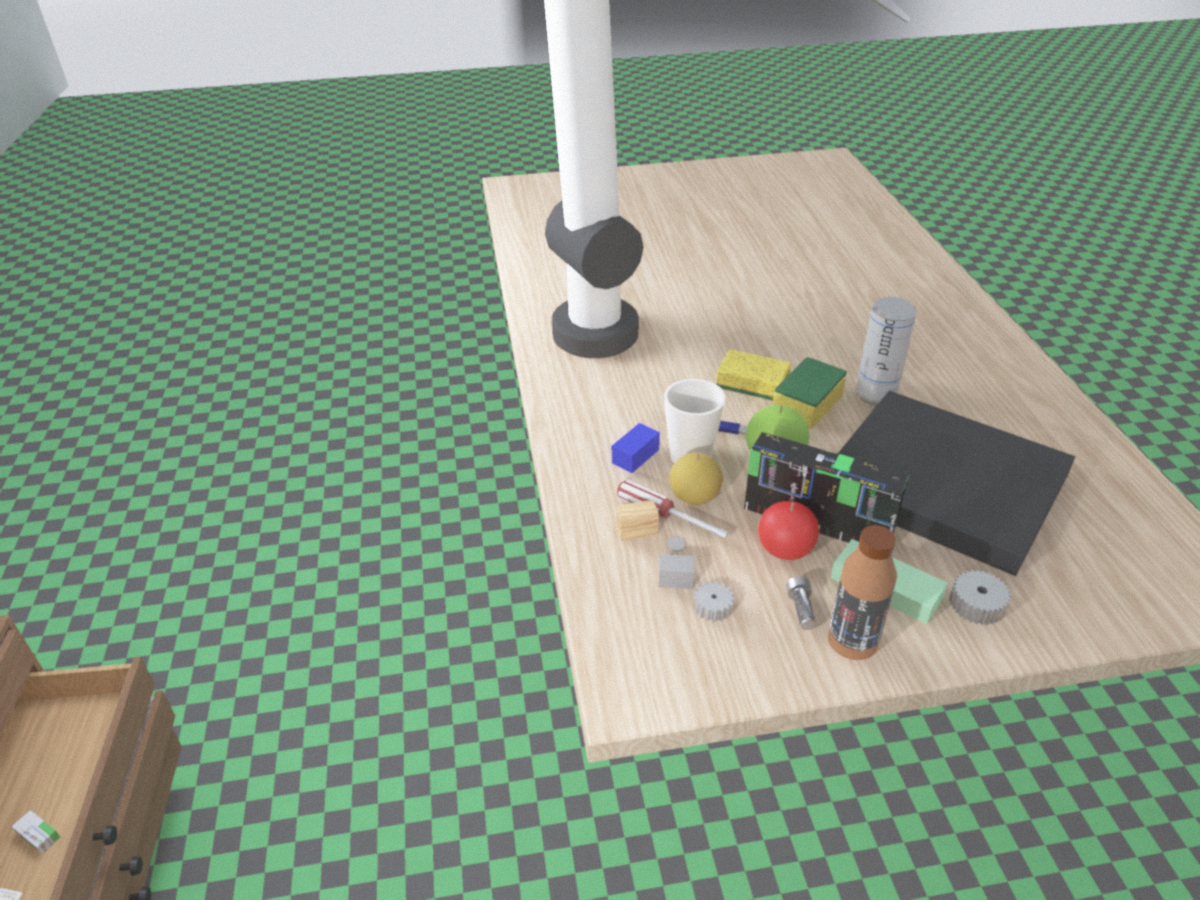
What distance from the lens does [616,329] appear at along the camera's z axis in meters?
1.291

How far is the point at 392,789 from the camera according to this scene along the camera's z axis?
177.8 centimetres

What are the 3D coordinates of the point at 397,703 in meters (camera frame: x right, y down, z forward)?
(-0.416, 0.521, 1.927)

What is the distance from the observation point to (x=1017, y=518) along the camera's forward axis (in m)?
1.000

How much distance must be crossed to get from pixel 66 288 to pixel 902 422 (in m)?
3.132

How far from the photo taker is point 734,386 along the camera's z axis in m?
1.228

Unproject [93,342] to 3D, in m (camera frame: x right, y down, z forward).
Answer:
(-1.620, -0.344, 2.999)

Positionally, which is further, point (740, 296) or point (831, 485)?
point (740, 296)

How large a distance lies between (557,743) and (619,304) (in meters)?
0.962

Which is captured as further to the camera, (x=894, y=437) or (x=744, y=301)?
(x=744, y=301)

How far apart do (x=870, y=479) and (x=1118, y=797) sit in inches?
47.59

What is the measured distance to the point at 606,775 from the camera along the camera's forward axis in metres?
1.795

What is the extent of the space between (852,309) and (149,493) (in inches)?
74.57

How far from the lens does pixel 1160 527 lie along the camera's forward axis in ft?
3.378

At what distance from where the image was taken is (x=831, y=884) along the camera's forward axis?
1.627 meters

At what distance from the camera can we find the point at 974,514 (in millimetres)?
1006

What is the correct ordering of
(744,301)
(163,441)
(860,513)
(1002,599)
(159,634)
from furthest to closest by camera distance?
1. (163,441)
2. (159,634)
3. (744,301)
4. (860,513)
5. (1002,599)
